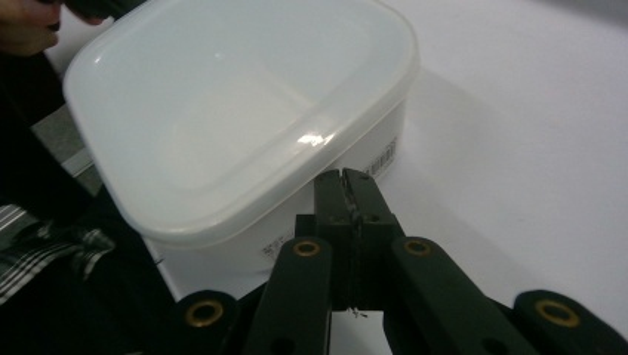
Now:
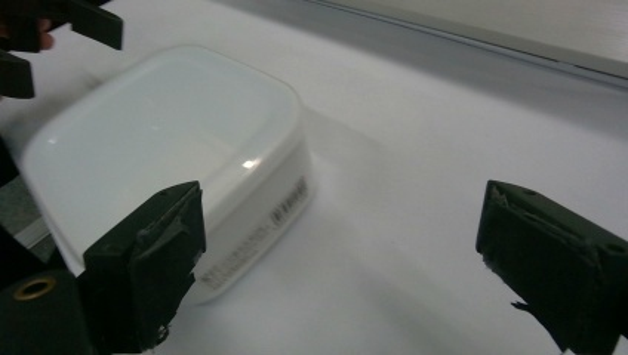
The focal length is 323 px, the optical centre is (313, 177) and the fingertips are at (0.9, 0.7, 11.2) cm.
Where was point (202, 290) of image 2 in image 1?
[261, 260]
